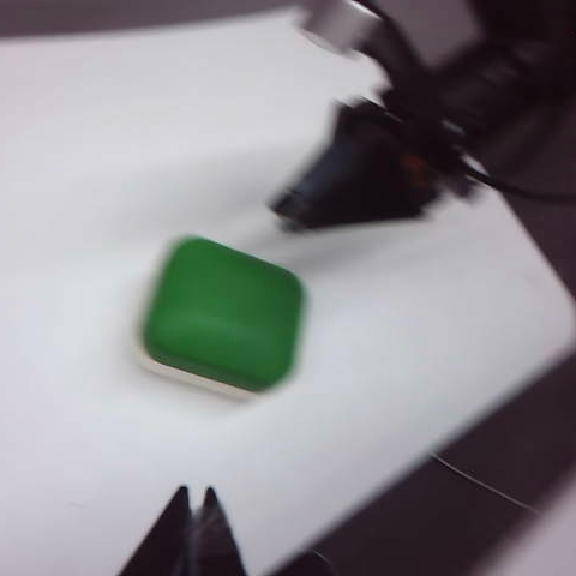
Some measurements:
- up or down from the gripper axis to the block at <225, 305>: down
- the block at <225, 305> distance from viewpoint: 335 mm
